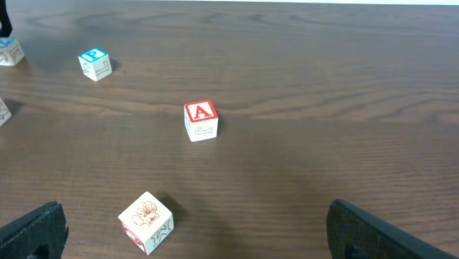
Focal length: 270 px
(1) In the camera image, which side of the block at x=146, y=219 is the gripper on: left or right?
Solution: right
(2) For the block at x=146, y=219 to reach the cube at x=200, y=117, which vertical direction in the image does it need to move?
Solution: up
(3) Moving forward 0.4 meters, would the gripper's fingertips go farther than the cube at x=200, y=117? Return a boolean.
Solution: true
